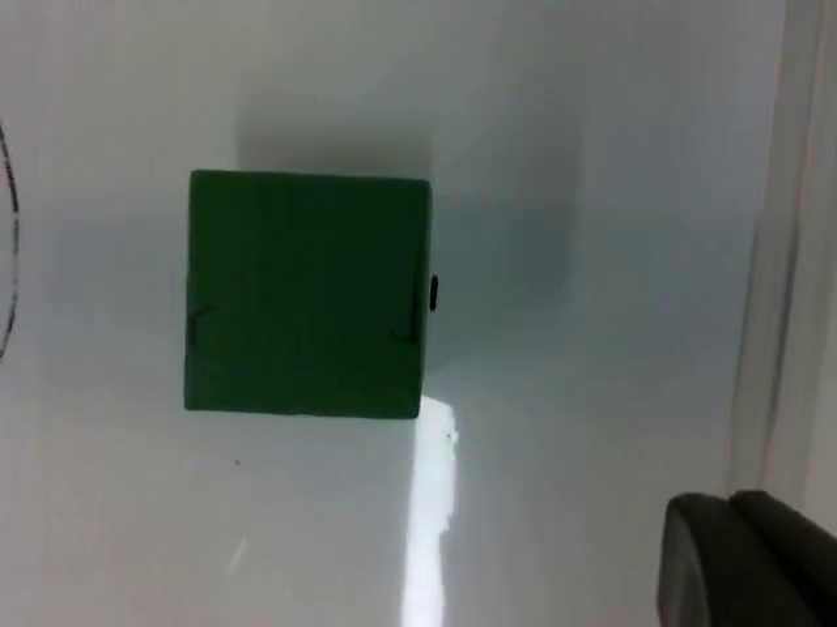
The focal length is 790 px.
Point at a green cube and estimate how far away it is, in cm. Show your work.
Pixel: (307, 293)
Opposite edges: (308, 414), (314, 174)
Size in the image = √((314 − 308)² + (414 − 174)²) = 240 px
Real size ≈ 5.1 cm
Depth = focal length × real size / size in the image = 790 × 5.1 / 240 = 16.8 cm
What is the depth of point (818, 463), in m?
0.220
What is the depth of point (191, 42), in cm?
21.5
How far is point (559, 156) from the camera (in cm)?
21.3
